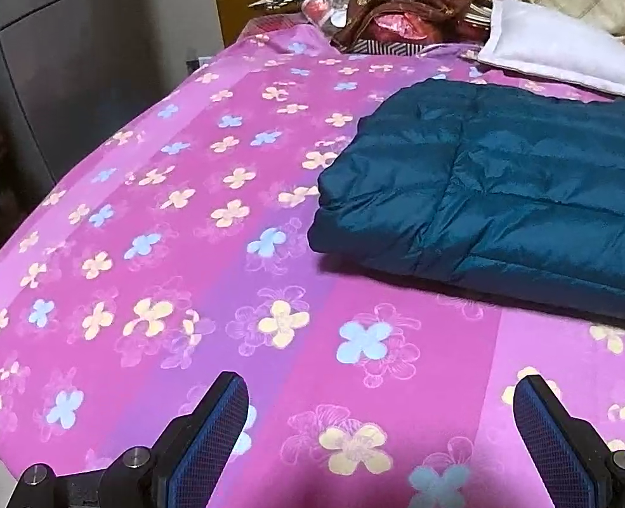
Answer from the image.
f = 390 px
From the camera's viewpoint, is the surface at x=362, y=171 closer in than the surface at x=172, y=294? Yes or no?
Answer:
yes
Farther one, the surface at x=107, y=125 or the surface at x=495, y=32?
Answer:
surface at x=107, y=125
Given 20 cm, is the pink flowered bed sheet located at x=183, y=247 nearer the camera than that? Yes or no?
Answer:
no
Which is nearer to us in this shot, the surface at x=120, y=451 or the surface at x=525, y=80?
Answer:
surface at x=120, y=451
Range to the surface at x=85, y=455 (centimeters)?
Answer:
22.5
